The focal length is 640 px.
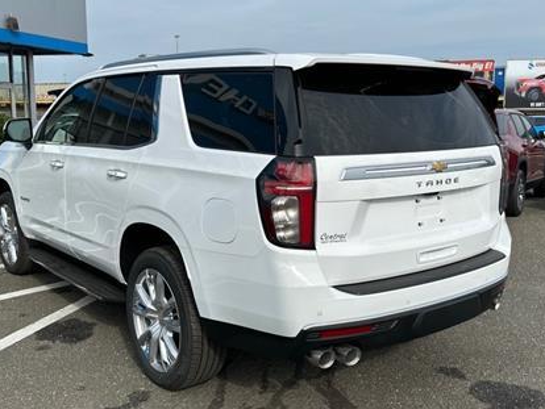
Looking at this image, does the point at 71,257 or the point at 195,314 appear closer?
the point at 195,314

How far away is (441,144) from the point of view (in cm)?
339

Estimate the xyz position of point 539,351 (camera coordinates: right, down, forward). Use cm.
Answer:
(180, 99, 426)

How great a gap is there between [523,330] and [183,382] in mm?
2585

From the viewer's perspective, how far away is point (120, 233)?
3948 millimetres

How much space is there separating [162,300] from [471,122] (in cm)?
206

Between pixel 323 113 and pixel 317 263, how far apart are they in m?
0.72

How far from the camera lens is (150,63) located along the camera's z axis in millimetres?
3958

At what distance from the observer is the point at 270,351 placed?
303cm

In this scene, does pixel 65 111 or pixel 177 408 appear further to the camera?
pixel 65 111

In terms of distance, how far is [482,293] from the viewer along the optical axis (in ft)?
11.4

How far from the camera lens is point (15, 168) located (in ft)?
18.6

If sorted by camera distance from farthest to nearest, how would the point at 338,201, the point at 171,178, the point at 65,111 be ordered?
the point at 65,111 → the point at 171,178 → the point at 338,201

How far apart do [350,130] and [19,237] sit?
4.02 m

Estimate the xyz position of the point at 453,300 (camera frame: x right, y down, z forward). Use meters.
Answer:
(0.94, 0.50, 3.30)

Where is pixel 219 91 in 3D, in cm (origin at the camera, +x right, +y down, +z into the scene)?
(-28, -59, 333)

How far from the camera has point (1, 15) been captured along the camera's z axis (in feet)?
53.4

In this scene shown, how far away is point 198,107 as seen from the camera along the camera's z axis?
345 centimetres

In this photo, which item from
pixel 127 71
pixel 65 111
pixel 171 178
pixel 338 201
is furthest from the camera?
pixel 65 111

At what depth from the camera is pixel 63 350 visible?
4.38 meters

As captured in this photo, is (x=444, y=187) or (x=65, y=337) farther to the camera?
(x=65, y=337)

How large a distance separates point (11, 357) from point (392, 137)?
2925 mm

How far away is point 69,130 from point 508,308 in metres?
3.75
